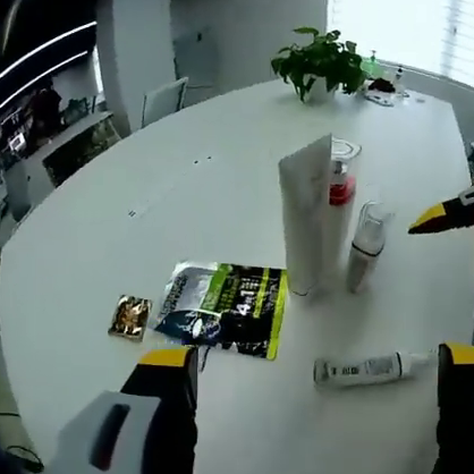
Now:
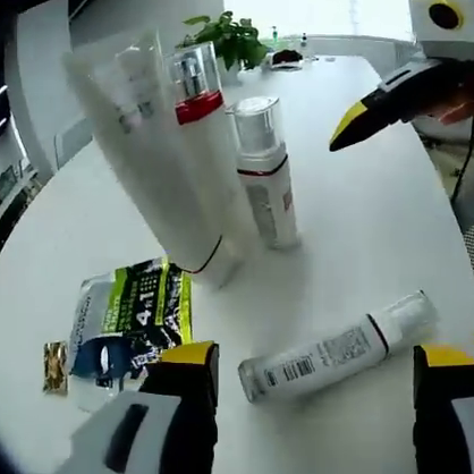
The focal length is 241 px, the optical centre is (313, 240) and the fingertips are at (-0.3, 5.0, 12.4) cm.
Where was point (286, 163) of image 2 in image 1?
[382, 250]
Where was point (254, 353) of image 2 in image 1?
[321, 354]
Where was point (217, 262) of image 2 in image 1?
[315, 291]
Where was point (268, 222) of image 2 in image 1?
[357, 277]
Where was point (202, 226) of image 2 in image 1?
[319, 267]
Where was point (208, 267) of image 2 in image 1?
[308, 292]
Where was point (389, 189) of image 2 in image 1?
[439, 269]
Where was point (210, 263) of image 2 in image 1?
[310, 290]
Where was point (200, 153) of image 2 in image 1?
[332, 224]
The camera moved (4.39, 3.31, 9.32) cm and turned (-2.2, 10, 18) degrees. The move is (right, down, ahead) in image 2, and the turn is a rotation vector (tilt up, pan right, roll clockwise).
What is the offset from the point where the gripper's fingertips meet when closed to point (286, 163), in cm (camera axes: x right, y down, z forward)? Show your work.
Same point in image 1: (382, 250)
Lens distortion: small
Without the rotation = (382, 250) rotated by (2.2, -10, -18) degrees = (337, 226)
Disparity in y = 226 - 163 = 63 px
Pixels from centre = 226 - 240 = -14 px
Depth = (focal length × move down - pixels from centre × move ahead) / disparity = (241 × 3.31 - (-14) × 9.32) / 63 = (797.71 - (-130.48)) / 63 = 928.19 / 63 = 14.7 cm
Right of the camera ≈ -1.7 cm
Down from the camera ≈ -4.9 cm
Offset = (right, down, depth) - fingertips = (-1.7, -4.9, 14.7) - (-0.3, 5.0, 12.4) = (-1.4, -9.9, 2.3) cm
Between the fingers? no
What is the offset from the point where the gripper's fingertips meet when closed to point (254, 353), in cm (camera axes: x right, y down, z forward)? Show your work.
Same point in image 1: (321, 354)
Lens distortion: too large to triangulate
Estimated depth ≈ 14.8 cm
Right of the camera ≈ -4.0 cm
Down from the camera ≈ 7.7 cm
Offset = (right, down, depth) - fingertips = (-4.0, 7.7, 14.8) - (-0.3, 5.0, 12.4) = (-3.7, 2.7, 2.4) cm
Between the fingers? no
